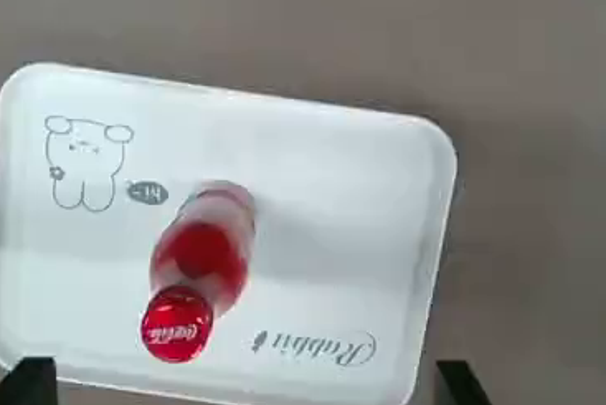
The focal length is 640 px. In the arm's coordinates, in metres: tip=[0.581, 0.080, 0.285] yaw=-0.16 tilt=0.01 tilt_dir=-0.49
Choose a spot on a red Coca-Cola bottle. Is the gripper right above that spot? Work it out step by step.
Red Coca-Cola bottle: pixel (198, 275)
Where the gripper would land: (273, 181)
Error right in the image ≈ -0.031 m
Error up in the image ≈ -0.018 m
Image right, in the arm's axes = (cos(yaw), sin(yaw)) = (cos(-0.16), sin(-0.16)) = (0.987, -0.159)
Image up, in the arm's axes = (-sin(yaw), cos(yaw)) = (0.159, 0.987)
Move = error right × image right + error up × image up = -0.031 × (0.987, -0.159) + (-0.018) × (0.159, 0.987) = (-0.033, -0.013) m
New position = tip + move = (0.581, 0.080) + (-0.033, -0.013) = (0.548, 0.067) m
Length of the move = √((-0.033)² + (-0.013)²) = 0.035 m
Lined up (within 0.02 m)? 0.035 ≥ 0.02, so no
